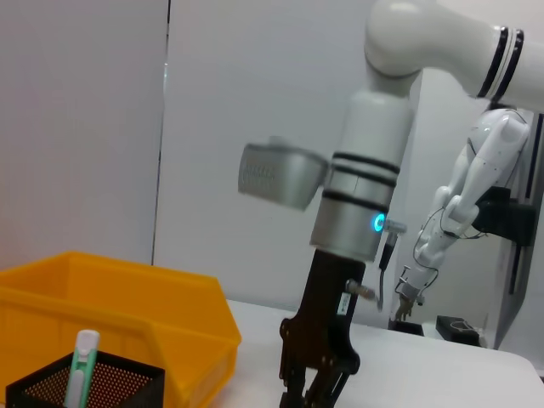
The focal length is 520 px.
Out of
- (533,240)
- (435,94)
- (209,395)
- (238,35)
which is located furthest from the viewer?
(435,94)

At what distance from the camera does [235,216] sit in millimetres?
837

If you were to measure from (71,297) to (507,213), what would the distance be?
65.04 inches

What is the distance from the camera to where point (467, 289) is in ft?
7.781

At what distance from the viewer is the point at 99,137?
700 millimetres

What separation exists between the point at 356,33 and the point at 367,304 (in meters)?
0.409

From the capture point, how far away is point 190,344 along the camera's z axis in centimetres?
54.3

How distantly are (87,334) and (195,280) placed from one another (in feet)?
0.606

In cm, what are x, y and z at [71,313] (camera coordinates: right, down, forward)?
(-16.2, 9.0, 43.7)

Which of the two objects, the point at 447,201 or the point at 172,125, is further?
the point at 447,201

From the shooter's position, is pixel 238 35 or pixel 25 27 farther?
pixel 238 35

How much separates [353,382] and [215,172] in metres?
0.394

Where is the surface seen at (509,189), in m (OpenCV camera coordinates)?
(0.874, -0.057, 1.875)

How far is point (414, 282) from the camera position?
74.99 inches

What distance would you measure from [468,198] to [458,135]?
0.647 metres

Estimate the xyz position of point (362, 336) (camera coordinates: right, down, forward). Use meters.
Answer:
(0.138, 0.187, 0.743)

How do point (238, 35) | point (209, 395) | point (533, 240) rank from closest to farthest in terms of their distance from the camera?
point (209, 395)
point (238, 35)
point (533, 240)

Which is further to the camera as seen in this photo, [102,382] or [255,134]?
[255,134]

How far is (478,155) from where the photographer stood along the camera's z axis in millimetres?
1787

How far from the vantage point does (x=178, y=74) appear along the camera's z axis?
2.720 ft

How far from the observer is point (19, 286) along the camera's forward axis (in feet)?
1.692

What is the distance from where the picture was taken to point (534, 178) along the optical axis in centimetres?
183.4

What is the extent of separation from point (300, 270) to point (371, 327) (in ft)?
0.453
